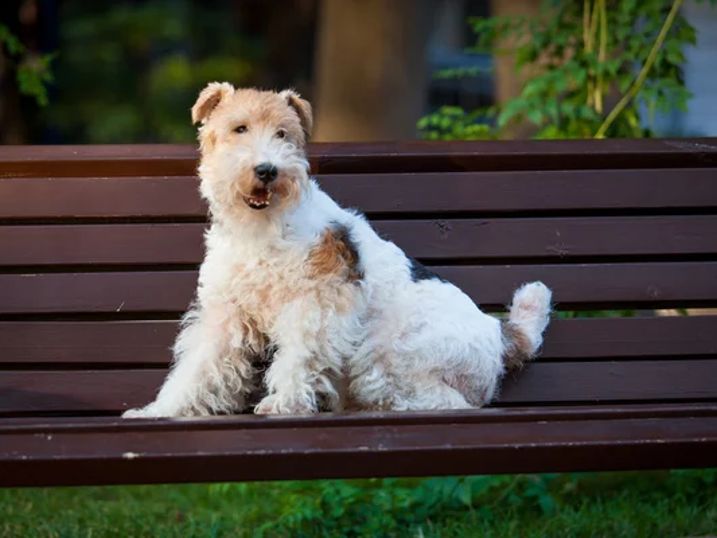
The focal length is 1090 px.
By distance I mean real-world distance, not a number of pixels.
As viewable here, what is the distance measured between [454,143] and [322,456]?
1830 millimetres

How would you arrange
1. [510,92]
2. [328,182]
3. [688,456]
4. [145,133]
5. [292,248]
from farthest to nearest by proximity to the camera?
[145,133] → [510,92] → [328,182] → [292,248] → [688,456]

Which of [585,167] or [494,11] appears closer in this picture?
[585,167]

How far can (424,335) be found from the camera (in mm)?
3658

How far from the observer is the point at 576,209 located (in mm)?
4177

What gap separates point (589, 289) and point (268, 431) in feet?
5.56

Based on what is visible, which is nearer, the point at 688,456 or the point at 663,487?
the point at 688,456

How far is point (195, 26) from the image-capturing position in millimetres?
15820

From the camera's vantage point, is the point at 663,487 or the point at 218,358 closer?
the point at 218,358

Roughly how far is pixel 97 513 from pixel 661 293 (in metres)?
2.52

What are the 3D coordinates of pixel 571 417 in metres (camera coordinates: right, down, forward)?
(0.58, 0.41, 2.98)

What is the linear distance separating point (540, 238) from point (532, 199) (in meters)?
0.16

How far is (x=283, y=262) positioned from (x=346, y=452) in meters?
0.93

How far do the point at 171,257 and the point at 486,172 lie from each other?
1.24 m

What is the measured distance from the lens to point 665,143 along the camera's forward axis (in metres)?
4.23

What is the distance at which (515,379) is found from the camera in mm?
4010

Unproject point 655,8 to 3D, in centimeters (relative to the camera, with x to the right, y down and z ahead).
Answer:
(141, -124, 519)

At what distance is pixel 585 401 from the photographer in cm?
402

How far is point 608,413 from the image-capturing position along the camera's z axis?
299cm

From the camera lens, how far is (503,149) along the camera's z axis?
419cm

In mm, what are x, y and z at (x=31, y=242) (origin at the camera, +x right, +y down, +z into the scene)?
(-1225, -98, 4094)

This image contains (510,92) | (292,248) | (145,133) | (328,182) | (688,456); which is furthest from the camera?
(145,133)

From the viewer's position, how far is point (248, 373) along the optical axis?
3.72m
